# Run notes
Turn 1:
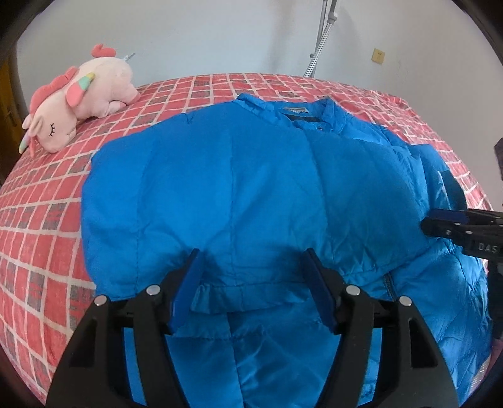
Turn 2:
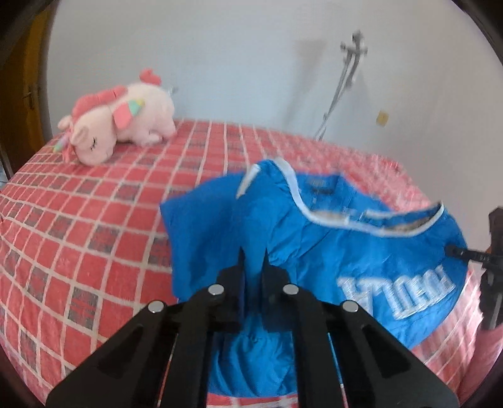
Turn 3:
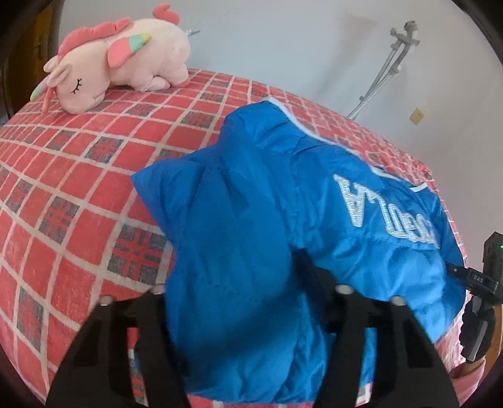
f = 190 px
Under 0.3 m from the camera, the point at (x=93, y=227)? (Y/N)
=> Y
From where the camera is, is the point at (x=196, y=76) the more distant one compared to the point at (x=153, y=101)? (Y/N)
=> Y
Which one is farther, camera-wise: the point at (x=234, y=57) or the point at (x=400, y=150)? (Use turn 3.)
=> the point at (x=234, y=57)
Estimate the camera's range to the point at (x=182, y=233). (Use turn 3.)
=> Roughly 0.105 m.
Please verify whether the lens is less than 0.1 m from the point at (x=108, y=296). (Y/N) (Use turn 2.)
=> N
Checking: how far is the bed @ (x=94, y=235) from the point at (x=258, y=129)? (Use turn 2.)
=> I'd say 0.531 m.
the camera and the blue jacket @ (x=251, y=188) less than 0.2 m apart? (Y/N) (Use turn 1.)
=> Y
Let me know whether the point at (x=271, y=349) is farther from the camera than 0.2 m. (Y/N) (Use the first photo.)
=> N
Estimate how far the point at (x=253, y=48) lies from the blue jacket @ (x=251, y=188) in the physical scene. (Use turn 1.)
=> roughly 0.913 m
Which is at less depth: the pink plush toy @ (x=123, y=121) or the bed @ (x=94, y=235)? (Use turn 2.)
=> The closer one is the bed.
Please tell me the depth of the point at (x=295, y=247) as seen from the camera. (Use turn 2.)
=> I'd estimate 0.166 m.
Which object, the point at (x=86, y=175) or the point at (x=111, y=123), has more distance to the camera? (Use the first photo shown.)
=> The point at (x=111, y=123) is more distant.
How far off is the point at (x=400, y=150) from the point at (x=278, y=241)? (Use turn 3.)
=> I get 0.666 m.
